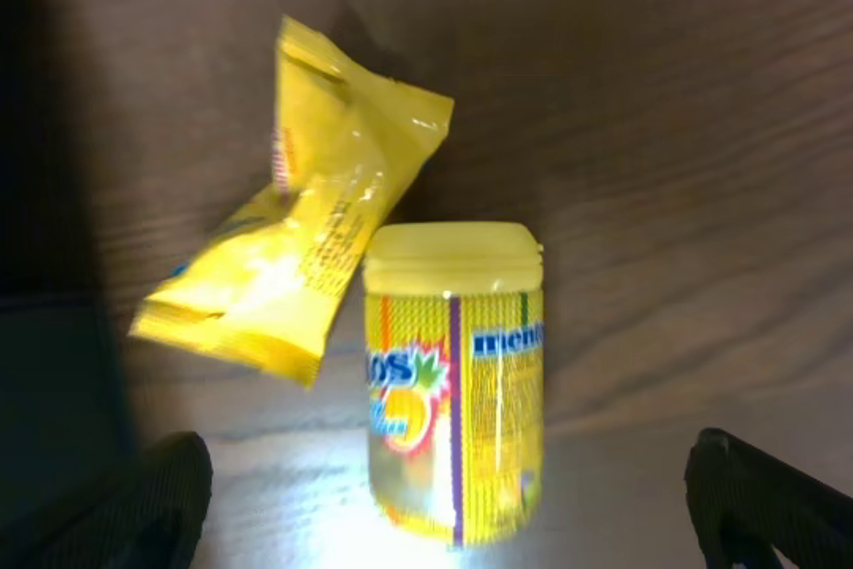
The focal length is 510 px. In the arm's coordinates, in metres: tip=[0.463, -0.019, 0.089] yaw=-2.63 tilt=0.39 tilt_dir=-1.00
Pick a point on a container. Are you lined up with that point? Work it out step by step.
Container: pixel (454, 274)
Where the gripper would land: (445, 403)
Gap right in the image ~ 0.002 m
Gap up in the image ~ 0.034 m
Image right, in the arm's axes = (cos(yaw), sin(yaw)) = (cos(-2.63), sin(-2.63)) = (-0.872, -0.490)
Image up, in the arm's axes = (-sin(yaw), cos(yaw)) = (0.490, -0.872)
Move = gap right * image right + gap up * image up = 0.002 * (-0.872, -0.490) + 0.034 * (0.490, -0.872) = (0.015, -0.031) m
Goal = tip + move = (0.463, -0.019) + (0.015, -0.031) = (0.478, -0.050) m
Length of the move = sqrt(0.015**2 + (-0.031)**2) = 0.034 m
Lined up (within 0.02 m)? 0.034 >= 0.02, so no
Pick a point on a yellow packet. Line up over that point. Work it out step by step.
Yellow packet: pixel (244, 307)
Where the gripper would land: (445, 403)
Gap right in the image ~ -0.067 m
Gap up in the image ~ 0.024 m
Image right, in the arm's axes = (cos(yaw), sin(yaw)) = (cos(-2.63), sin(-2.63)) = (-0.872, -0.490)
Image up, in the arm's axes = (-sin(yaw), cos(yaw)) = (0.490, -0.872)
Move = gap right * image right + gap up * image up = -0.067 * (-0.872, -0.490) + 0.024 * (0.490, -0.872) = (0.070, 0.012) m
Goal = tip + move = (0.463, -0.019) + (0.070, 0.012) = (0.533, -0.007) m
Length of the move = sqrt(0.070**2 + 0.012**2) = 0.071 m
Lined up already (within 0.02 m)? 0.071 >= 0.02, so no
